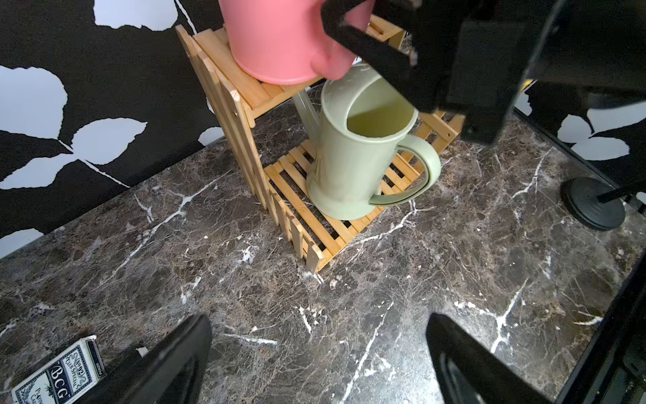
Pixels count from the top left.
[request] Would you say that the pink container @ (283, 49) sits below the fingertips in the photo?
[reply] no
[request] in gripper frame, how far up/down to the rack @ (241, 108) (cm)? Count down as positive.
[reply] -6.5
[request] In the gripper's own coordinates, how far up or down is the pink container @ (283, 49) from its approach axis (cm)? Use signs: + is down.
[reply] -10.2
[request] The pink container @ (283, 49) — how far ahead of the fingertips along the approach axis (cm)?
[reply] 12.5
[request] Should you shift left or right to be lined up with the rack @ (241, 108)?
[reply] left
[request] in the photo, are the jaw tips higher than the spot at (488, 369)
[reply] yes
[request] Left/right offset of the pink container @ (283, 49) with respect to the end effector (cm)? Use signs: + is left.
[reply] +2.4
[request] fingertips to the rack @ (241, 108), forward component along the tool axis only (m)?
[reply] 0.124
